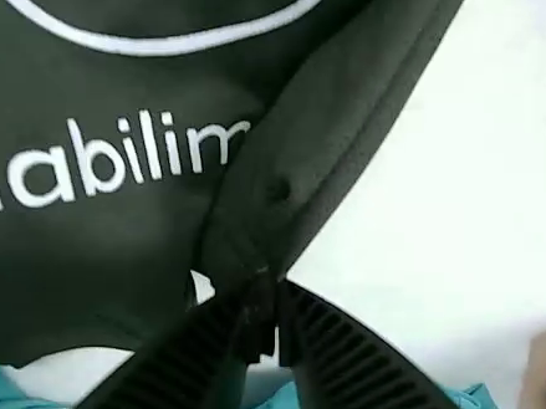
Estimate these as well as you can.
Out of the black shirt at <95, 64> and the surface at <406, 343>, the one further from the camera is the surface at <406, 343>.
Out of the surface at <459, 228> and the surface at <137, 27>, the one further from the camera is the surface at <459, 228>.
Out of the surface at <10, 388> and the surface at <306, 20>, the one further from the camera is the surface at <10, 388>.
